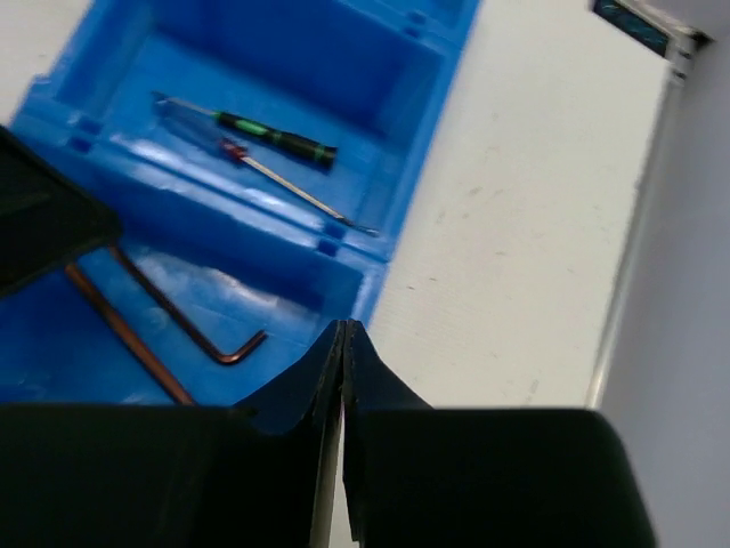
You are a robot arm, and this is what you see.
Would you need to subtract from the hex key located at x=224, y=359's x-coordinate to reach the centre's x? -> no
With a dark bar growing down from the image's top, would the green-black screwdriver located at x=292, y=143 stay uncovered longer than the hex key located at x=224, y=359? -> no
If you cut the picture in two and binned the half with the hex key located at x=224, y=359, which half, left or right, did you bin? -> left
